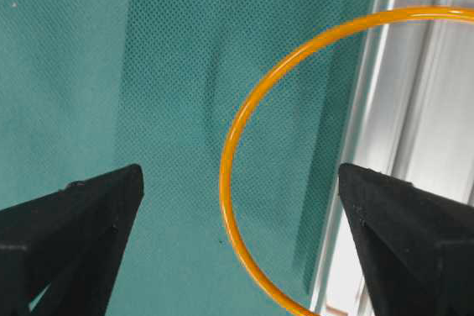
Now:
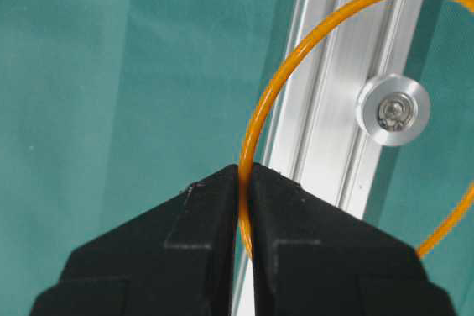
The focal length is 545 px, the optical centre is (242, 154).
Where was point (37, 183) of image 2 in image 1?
[28, 72]
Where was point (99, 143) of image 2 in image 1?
[117, 6]
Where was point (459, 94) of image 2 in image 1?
out of view
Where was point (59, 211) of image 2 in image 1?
[60, 116]
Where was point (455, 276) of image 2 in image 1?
out of view
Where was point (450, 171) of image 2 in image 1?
out of view
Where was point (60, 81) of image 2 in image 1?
out of view
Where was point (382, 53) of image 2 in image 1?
out of view
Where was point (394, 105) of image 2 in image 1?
out of view
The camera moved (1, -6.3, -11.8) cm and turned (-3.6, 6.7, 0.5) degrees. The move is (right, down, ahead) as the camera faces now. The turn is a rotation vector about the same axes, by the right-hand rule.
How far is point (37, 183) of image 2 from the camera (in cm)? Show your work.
Same point in image 1: (28, 72)
Lens distortion: small
Without the rotation = (28, 72) rotated by (3.6, -6.7, -0.5) degrees = (-54, 33)
Parallax in y = 33 − 183 = -150 px
Pixels from centre = 33 − 154 = -121 px
Depth = (focal length × move down − pixels from centre × move ahead) / parallax = (545 × (-6.3) − (-121) × (-11.8)) / (-150) = (-3433.5 − 1427.8) / (-150) = -4861.3 / (-150) = 32.4 cm
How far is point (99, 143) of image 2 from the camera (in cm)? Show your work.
Same point in image 1: (117, 6)
Lens distortion: small
Without the rotation = (117, 6) rotated by (3.6, -6.7, -0.5) degrees = (43, -36)
Parallax in y = -36 − 143 = -179 px
Pixels from centre = -36 − 154 = -190 px
Depth = (focal length × move down − pixels from centre × move ahead) / parallax = (545 × (-6.3) − (-190) × (-11.8)) / (-179) = (-3433.5 − 2242) / (-179) = -5675.5 / (-179) = 31.7 cm
